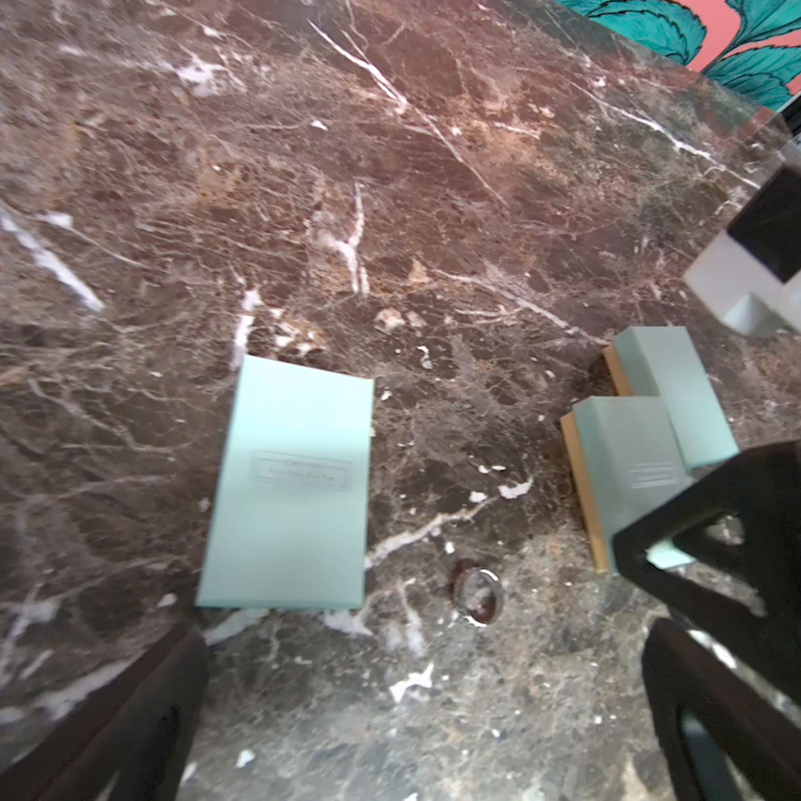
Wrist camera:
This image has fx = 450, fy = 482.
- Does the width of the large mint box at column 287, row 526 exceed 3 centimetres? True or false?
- true
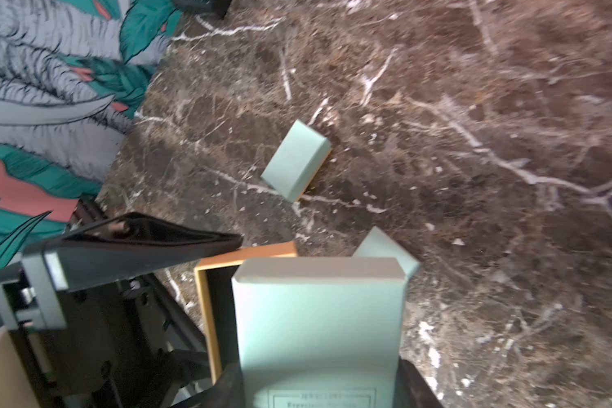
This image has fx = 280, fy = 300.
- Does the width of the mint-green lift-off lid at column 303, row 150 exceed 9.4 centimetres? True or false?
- false
